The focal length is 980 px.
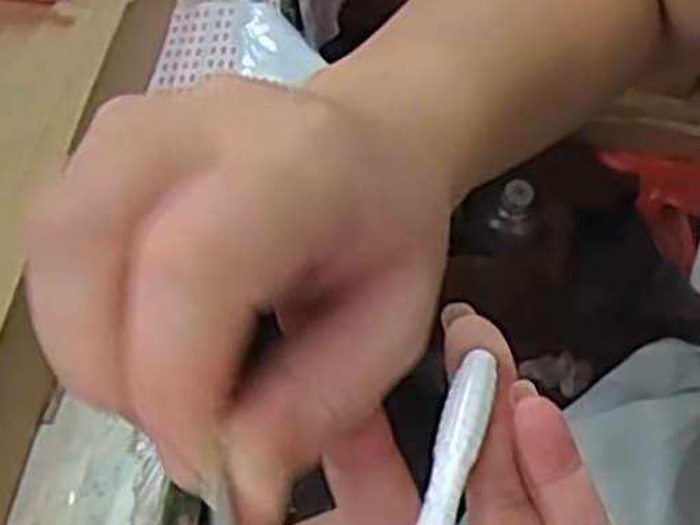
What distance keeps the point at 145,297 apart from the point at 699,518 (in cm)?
20.6

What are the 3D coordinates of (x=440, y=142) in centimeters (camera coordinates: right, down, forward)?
(2.1, -2.8, 23.6)

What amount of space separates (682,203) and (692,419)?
65.5cm

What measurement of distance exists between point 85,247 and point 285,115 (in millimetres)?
43

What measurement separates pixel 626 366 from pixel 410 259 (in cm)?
24.0

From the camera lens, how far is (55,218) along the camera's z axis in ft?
0.506

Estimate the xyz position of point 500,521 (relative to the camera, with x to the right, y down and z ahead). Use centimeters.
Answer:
(3.3, 5.7, 21.5)

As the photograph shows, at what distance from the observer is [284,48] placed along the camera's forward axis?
480 mm

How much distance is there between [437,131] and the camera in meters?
0.236

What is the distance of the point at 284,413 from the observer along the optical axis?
0.535 ft

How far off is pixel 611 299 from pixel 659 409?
2.999 feet

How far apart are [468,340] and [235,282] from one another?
81 mm

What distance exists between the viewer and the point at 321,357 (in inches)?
6.82

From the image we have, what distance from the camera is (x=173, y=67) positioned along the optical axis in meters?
0.466

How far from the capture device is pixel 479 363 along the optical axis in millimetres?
215

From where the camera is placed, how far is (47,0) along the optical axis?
48.2 centimetres

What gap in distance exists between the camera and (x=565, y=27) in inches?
11.96

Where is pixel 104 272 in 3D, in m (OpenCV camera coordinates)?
(-0.039, 0.002, 0.155)
